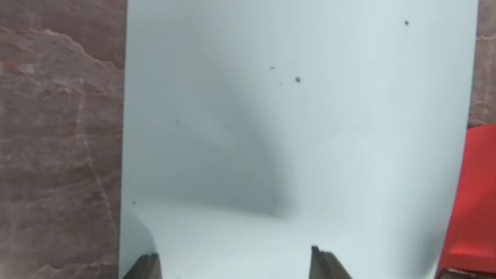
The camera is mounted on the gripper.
### How far away along the pointing direction is the sheet seen at (297,31) from the gripper fingertips?
1.7 in

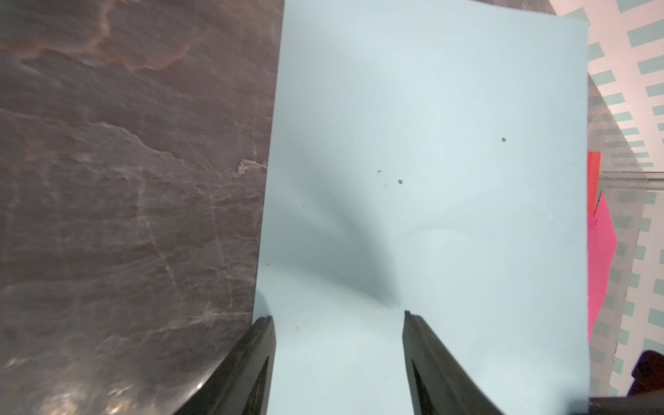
### How far away along the pointing direction is the curled-up blue sheet seen at (431,144) from the gripper fingertips?
1.7 in

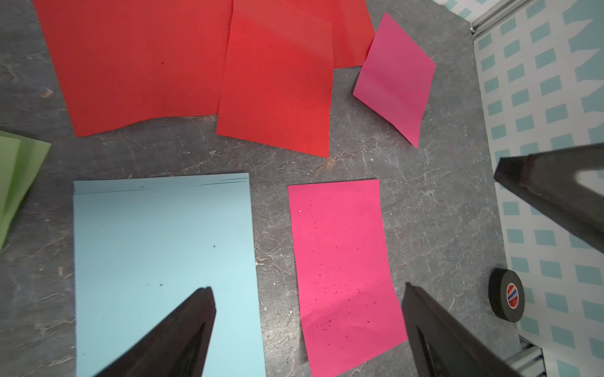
### How far away along the pointing direction is the stray magenta-pink paper sheet seen at (396,78) from the gripper fingertips?
13.9 in

